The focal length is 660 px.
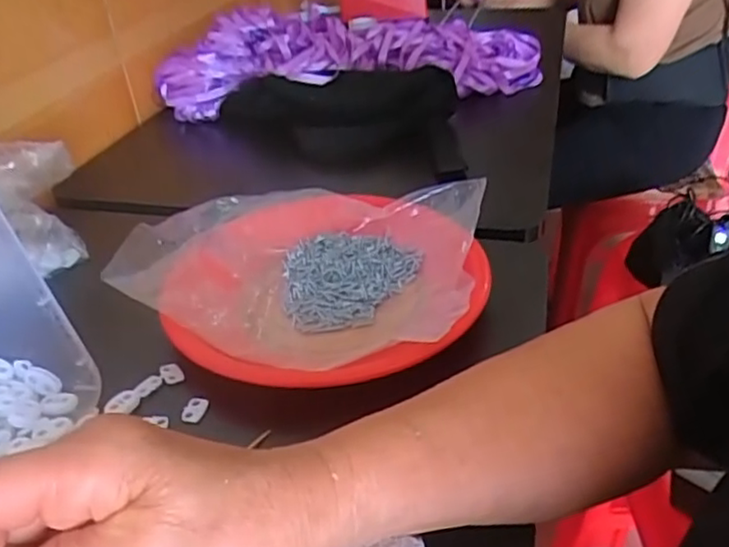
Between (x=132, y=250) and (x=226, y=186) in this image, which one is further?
(x=226, y=186)

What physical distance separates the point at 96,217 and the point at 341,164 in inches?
9.93

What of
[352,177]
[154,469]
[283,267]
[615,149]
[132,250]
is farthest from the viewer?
[615,149]

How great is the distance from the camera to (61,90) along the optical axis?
80.5 centimetres

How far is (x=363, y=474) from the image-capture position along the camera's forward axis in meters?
0.255

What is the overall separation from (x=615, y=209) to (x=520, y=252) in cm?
76.6

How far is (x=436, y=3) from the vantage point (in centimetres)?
129.5

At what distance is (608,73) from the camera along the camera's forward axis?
44.56 inches

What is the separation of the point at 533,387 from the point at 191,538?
0.172 m

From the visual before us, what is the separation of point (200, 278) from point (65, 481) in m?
0.281

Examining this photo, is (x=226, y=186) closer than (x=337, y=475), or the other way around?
(x=337, y=475)

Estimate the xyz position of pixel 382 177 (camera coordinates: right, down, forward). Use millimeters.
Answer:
(20, -108, 744)

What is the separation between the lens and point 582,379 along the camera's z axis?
320 millimetres

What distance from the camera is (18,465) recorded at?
8.42 inches

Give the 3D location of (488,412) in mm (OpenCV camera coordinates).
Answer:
(56, 63, 295)

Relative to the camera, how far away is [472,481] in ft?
0.915

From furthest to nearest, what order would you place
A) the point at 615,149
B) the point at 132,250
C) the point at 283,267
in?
the point at 615,149
the point at 283,267
the point at 132,250

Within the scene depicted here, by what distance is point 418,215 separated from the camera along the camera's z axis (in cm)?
54.6

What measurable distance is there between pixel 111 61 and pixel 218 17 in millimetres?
138

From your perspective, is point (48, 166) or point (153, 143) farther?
point (153, 143)

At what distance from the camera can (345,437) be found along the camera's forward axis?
276 mm

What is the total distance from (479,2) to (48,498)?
1323 millimetres

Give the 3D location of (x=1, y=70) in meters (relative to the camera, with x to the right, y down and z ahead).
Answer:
(-0.413, -0.231, 0.766)
